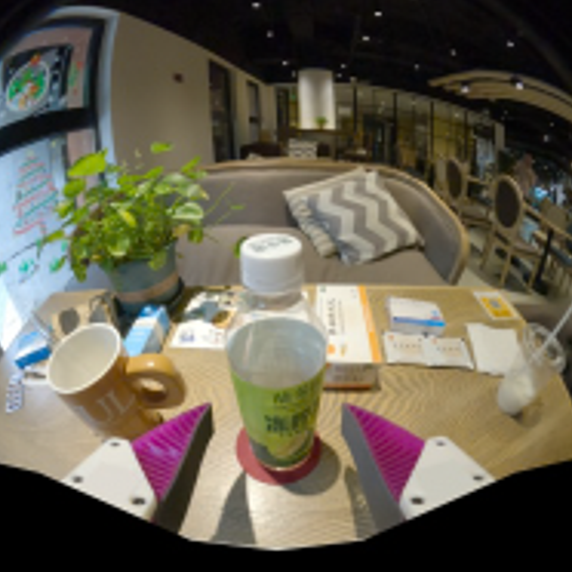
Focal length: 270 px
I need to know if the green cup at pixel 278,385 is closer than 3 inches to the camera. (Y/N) N.
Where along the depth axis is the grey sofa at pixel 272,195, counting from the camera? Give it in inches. Approximately 50.2 inches.
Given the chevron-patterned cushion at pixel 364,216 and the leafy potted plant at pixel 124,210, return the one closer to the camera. The leafy potted plant.
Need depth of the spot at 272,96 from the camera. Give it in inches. Approximately 189.8 inches.
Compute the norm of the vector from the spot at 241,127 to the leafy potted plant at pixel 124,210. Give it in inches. Approximately 174.7 inches.
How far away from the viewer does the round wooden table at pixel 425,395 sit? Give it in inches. Approximately 11.4 inches.
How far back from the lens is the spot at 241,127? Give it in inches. Approximately 153.5 inches.
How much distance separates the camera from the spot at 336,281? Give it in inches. Approximately 37.0 inches.
